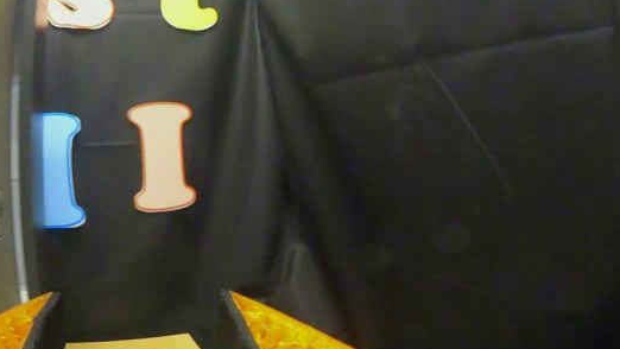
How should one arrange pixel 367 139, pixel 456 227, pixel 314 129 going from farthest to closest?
pixel 314 129 > pixel 367 139 > pixel 456 227

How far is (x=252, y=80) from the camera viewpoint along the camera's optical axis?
1.04 metres

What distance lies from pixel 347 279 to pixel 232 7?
2.914 feet

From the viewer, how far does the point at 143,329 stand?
921mm

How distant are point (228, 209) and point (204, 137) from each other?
23.6cm

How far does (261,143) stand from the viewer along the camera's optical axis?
40.75 inches

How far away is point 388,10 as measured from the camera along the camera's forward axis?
0.59 metres

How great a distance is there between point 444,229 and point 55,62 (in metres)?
0.92

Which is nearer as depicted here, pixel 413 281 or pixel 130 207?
pixel 413 281

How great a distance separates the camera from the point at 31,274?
29.2 centimetres

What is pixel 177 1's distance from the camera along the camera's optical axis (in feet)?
2.99

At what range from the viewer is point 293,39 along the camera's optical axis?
0.88 m

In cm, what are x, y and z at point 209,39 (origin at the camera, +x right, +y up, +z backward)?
(-26.0, 42.6, -97.2)

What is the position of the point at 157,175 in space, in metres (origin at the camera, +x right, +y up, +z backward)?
(-0.380, -0.005, -0.896)

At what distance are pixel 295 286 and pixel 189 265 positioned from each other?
0.30 metres

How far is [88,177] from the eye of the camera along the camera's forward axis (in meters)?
0.79

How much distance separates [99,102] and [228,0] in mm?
531

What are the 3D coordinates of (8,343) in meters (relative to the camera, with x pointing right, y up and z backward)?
(-0.081, -0.063, -0.077)

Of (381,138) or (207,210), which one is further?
(207,210)

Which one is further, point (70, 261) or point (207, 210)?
point (207, 210)

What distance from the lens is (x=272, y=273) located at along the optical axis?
1.07m

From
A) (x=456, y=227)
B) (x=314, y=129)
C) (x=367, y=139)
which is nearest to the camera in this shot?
(x=456, y=227)

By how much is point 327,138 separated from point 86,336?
85.2 centimetres
